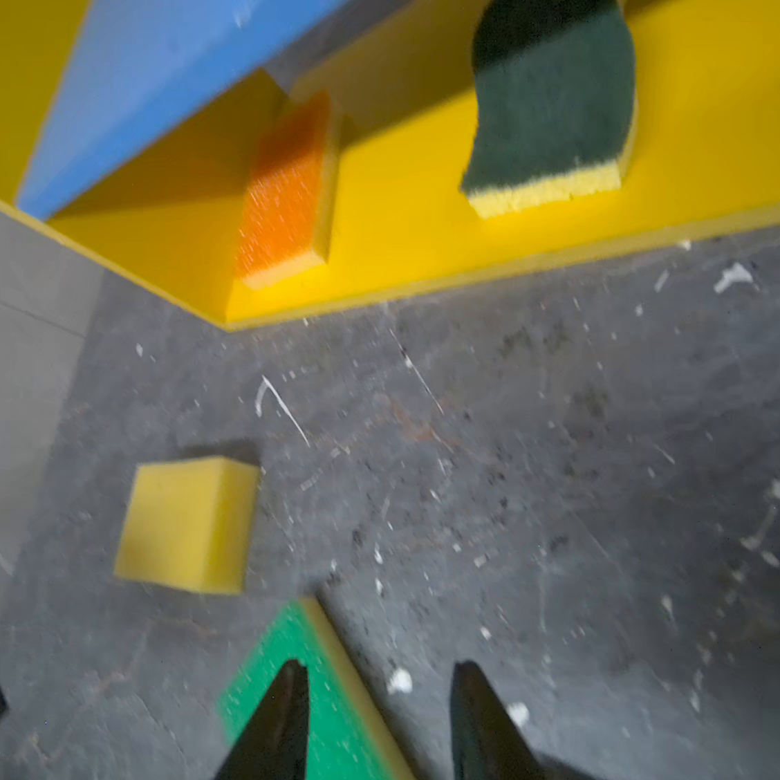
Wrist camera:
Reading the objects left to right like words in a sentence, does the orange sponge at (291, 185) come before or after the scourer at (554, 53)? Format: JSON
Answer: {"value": "before"}
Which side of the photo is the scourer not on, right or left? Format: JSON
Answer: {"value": "left"}
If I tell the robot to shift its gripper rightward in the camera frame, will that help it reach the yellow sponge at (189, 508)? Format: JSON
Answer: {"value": "no"}
